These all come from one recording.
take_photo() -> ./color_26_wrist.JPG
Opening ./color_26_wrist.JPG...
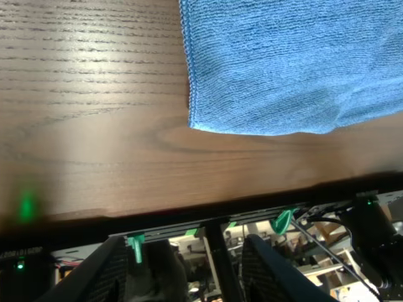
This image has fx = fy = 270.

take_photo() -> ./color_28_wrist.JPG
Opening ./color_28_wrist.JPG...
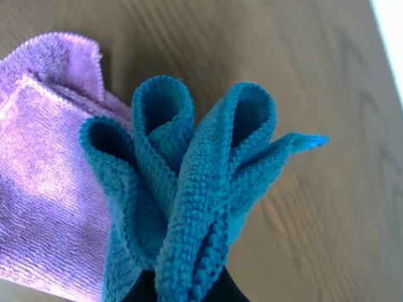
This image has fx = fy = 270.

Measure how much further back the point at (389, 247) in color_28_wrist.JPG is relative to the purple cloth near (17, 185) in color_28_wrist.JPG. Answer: 350 mm
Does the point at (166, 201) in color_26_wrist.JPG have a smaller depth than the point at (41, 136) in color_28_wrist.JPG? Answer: nope
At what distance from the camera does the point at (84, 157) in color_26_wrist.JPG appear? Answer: 224 mm
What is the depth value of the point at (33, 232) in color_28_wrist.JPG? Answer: 154 mm
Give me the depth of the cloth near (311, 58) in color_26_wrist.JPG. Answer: 194 mm
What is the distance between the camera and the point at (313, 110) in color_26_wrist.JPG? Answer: 233 mm
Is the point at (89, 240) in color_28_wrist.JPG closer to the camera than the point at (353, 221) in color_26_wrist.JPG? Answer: yep
